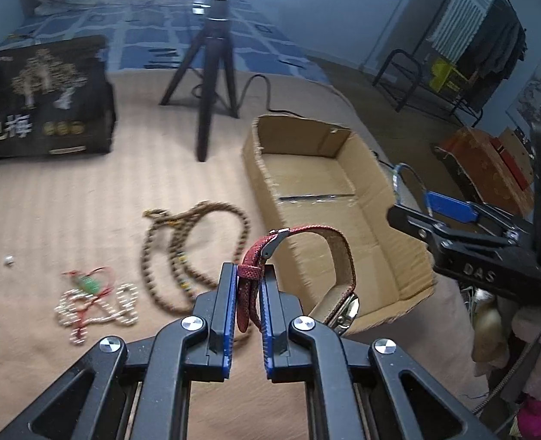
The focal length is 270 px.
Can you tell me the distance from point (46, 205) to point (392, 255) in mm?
420

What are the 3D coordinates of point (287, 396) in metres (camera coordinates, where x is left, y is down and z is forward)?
(-0.020, 0.164, 0.208)

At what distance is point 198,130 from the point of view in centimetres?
31.2

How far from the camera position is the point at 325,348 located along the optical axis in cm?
7.1

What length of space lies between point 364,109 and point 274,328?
155.9cm

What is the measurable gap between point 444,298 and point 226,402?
356 mm

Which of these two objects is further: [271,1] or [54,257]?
[271,1]

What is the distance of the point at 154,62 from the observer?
437 mm

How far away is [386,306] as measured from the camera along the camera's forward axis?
288mm

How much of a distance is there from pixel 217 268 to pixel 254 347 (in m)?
0.085

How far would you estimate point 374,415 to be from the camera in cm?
5.4

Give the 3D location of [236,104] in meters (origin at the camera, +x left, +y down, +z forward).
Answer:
(0.050, -0.176, 0.377)

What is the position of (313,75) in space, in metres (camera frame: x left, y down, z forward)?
(-0.120, -0.377, 0.621)

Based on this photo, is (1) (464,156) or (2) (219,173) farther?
(1) (464,156)

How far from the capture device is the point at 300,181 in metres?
0.350

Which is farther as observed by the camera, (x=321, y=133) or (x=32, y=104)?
(x=321, y=133)

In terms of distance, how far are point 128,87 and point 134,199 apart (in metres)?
0.234

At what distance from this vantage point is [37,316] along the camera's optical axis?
0.517 ft

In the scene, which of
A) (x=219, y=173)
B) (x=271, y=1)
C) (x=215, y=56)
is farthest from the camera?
(x=271, y=1)

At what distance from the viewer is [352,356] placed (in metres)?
0.070

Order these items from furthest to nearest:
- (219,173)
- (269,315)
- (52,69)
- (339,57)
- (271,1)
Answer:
(339,57) > (271,1) > (219,173) > (52,69) > (269,315)

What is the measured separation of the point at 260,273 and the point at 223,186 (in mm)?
217

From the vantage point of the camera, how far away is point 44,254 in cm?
18.9
